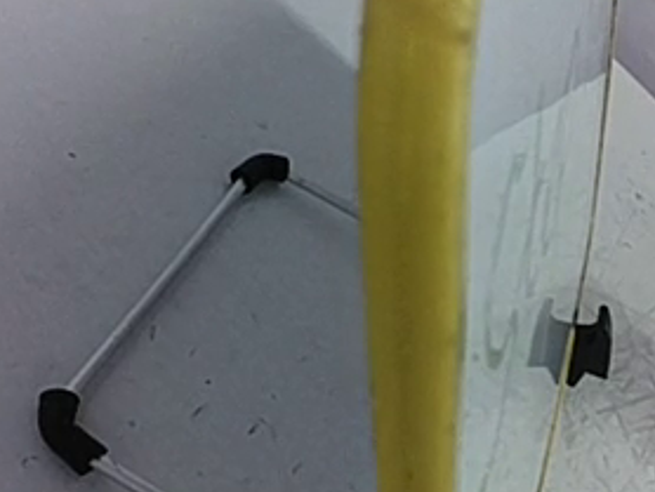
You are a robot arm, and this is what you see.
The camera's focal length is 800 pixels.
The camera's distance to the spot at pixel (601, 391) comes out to 33.8 cm.
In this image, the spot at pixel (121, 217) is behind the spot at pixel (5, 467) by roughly 7.4 cm.
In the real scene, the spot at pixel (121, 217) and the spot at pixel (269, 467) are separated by 10.1 cm, point to point.
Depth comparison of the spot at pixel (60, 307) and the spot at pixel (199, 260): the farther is the spot at pixel (199, 260).
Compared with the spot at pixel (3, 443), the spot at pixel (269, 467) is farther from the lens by 3.5 cm.
